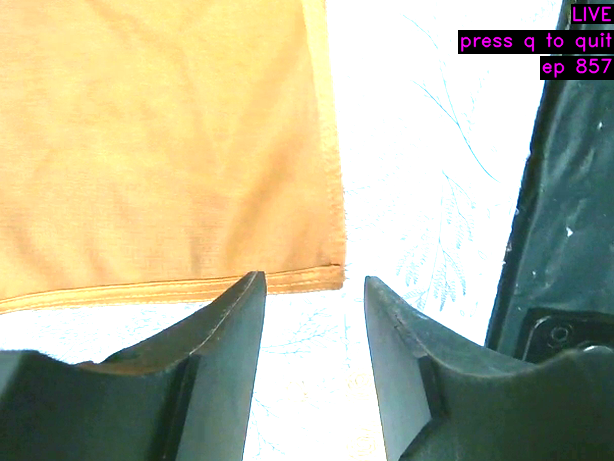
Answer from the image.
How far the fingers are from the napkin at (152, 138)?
about 104 millimetres

